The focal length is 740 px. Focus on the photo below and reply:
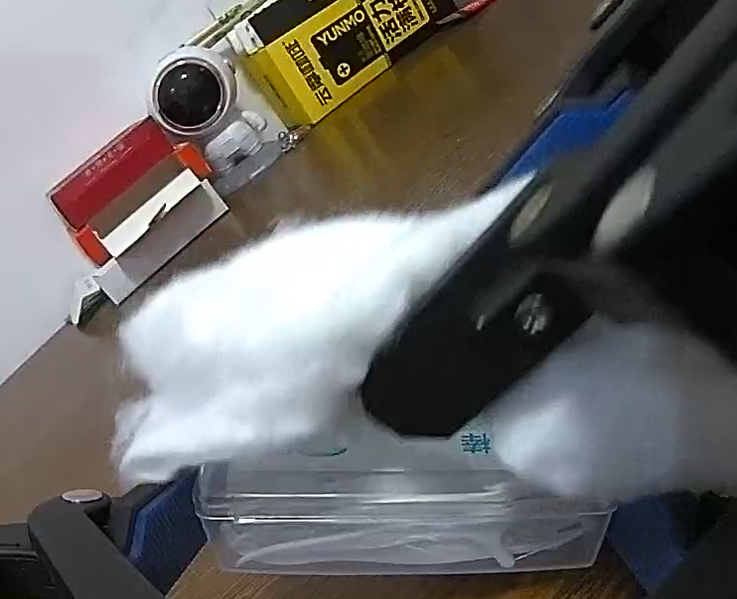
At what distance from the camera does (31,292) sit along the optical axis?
2.156ft

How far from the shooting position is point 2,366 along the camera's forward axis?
23.47 inches

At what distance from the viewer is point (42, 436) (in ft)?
1.246

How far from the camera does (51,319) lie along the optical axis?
0.636m

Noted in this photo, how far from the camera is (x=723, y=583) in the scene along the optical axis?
73mm

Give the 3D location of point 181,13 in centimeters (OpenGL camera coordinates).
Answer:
(-18.6, 27.9, -67.7)

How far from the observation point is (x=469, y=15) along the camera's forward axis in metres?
0.630

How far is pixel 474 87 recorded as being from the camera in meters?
0.439

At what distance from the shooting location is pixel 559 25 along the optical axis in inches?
17.75

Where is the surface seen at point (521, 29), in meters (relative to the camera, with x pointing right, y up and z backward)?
(0.107, 0.192, -0.496)

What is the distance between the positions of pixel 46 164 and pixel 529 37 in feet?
1.479

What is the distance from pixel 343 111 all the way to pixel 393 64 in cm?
7.8

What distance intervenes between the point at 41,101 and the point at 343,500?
0.629 metres

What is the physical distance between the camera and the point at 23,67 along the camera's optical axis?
62.2 cm

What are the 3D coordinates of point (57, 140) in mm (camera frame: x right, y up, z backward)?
(-295, 148, -647)
